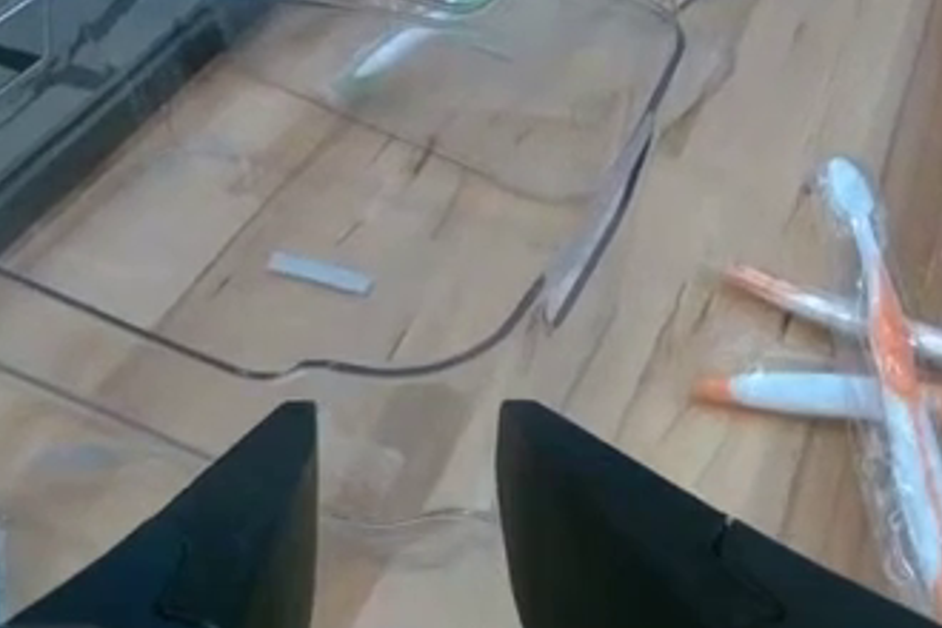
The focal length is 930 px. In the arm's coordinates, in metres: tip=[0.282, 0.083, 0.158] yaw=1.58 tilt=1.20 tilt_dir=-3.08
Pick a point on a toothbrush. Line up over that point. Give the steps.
Toothbrush: pixel (932, 526)
Going straight down, the gripper lands: below the image
Offset right in the image ≈ 0.133 m
Offset up in the image ≈ 0.075 m
Image right, in the arm's axes = (cos(yaw), sin(yaw)) = (cos(1.58), sin(1.58)) = (-0.009, 1.000)
Image up, in the arm's axes = (-sin(yaw), cos(yaw)) = (-1.000, -0.009)
Move = offset right × image right + offset up × image up = 0.133 × (-0.009, 1.000) + 0.075 × (-1.000, -0.009) = (-0.076, 0.132) m
Goal = tip + move = (0.282, 0.083) + (-0.076, 0.132) = (0.206, 0.215) m
Distance to move = √((-0.076)² + 0.132²) = 0.152 m
Lined up already (within 0.02 m)? 0.152 ≥ 0.02, so no
